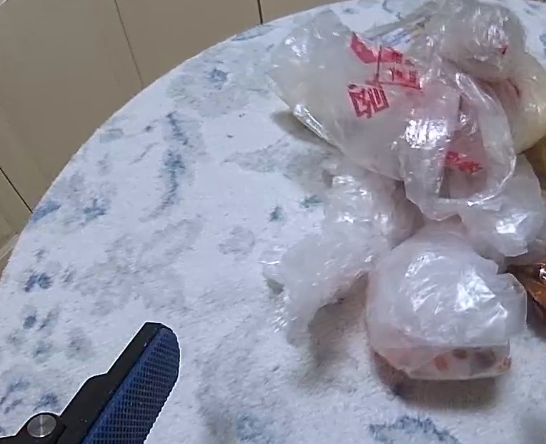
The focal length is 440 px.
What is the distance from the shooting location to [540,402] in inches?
5.19

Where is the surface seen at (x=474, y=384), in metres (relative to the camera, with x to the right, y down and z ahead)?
(0.070, 0.059, 0.143)

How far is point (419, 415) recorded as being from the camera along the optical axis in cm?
14.1

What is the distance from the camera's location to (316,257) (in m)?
0.154

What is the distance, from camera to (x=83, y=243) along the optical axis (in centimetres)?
22.7

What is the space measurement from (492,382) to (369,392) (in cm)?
4.5

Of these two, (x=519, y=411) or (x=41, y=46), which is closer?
(x=519, y=411)

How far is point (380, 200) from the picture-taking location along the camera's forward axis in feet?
0.534

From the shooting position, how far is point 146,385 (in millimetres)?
101

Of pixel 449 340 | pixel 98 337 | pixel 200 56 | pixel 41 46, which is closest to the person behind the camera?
pixel 449 340

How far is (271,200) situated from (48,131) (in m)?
0.976

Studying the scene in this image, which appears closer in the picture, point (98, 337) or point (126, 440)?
point (126, 440)

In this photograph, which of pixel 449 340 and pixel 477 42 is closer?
pixel 449 340

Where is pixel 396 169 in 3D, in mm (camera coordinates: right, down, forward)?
(44, -19, 157)

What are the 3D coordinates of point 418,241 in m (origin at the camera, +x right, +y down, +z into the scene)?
(0.047, 0.006, 0.141)

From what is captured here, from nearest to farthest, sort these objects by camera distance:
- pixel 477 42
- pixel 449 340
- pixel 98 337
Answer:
pixel 449 340
pixel 477 42
pixel 98 337

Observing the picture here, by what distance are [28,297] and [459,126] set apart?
21.5 cm

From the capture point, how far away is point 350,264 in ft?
0.498

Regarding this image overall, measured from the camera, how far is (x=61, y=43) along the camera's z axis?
0.896m

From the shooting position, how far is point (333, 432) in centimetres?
14.5

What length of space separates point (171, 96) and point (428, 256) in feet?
0.743

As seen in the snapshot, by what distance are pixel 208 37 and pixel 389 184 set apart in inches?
45.55

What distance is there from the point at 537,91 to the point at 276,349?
0.472 ft
